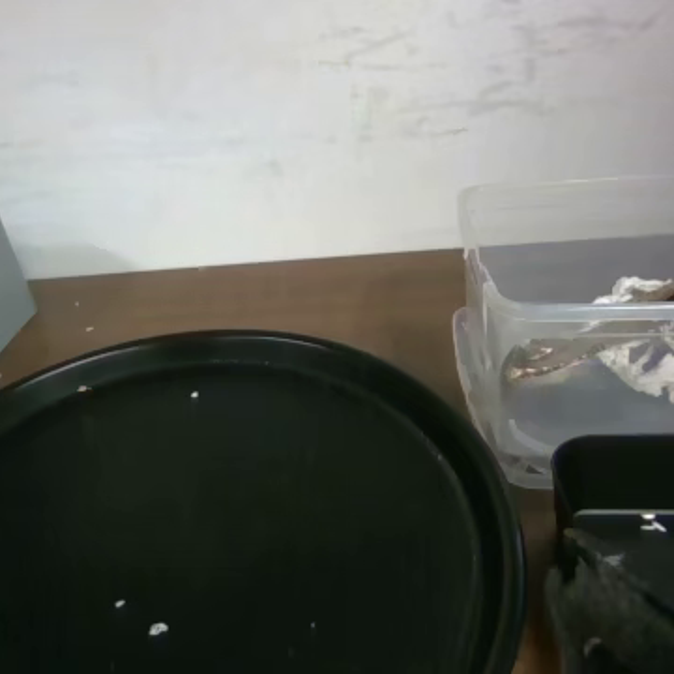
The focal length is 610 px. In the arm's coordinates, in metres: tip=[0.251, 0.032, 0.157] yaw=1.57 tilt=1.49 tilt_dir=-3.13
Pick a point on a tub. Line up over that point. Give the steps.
Tub: at (650, 321)
Going straight down, the gripper lands: below the picture
Error right in the picture ≈ 0.163 m
Error up in the picture ≈ 0.169 m
Picture right, in the arm's axes = (cos(yaw), sin(yaw)) = (cos(1.57), sin(1.57)) = (0.001, 1.000)
Picture up, in the arm's axes = (-sin(yaw), cos(yaw)) = (-1.000, 0.001)
Move = error right × picture right + error up × picture up = 0.163 × (0.001, 1.000) + 0.169 × (-1.000, 0.001) = (-0.169, 0.163) m
Goal = tip + move = (0.251, 0.032) + (-0.169, 0.163) = (0.082, 0.195) m
Length of the move = √((-0.169)² + 0.163²) = 0.235 m
Lined up to begin with (within 0.02 m)? 0.235 ≥ 0.02, so no
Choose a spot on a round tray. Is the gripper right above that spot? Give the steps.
Round tray: at (219, 506)
Going straight down, the gripper lands: below the picture
Error right in the picture ≈ -0.043 m
Error up in the picture ≈ 0.178 m
Picture right, in the arm's axes = (cos(yaw), sin(yaw)) = (cos(1.57), sin(1.57)) = (0.001, 1.000)
Picture up, in the arm's axes = (-sin(yaw), cos(yaw)) = (-1.000, 0.001)
Move = error right × picture right + error up × picture up = -0.043 × (0.001, 1.000) + 0.178 × (-1.000, 0.001) = (-0.178, -0.043) m
Goal = tip + move = (0.251, 0.032) + (-0.178, -0.043) = (0.073, -0.011) m
Length of the move = √((-0.178)² + (-0.043)²) = 0.183 m
Lined up (within 0.02 m)? 0.183 ≥ 0.02, so no
